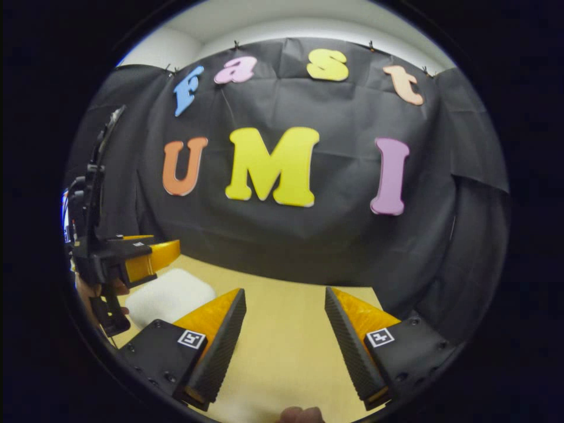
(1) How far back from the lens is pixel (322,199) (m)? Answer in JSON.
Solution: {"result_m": 0.649}
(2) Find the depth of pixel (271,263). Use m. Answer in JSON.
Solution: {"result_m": 0.740}
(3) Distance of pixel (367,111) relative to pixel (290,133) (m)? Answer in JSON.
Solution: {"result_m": 0.343}
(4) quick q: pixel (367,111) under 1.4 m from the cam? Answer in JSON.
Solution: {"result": true}
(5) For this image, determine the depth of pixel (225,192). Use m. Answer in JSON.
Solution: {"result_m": 0.738}
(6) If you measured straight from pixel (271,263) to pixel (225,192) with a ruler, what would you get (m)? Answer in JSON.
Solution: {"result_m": 0.379}
